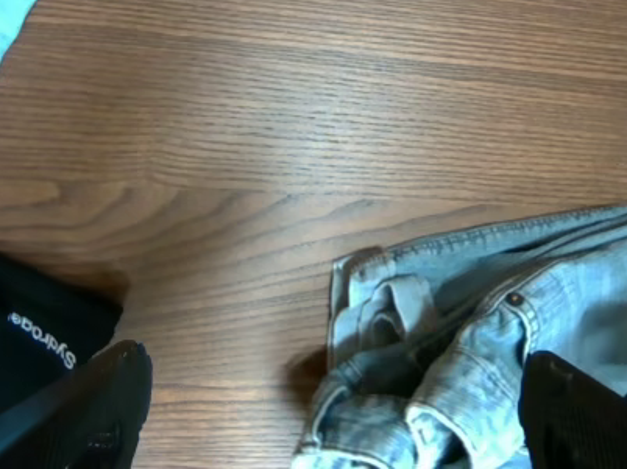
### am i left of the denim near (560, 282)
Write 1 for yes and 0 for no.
1

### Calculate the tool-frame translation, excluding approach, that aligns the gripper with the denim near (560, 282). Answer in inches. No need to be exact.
6 to the right, 5 down

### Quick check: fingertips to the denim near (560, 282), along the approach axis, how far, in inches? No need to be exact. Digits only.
8

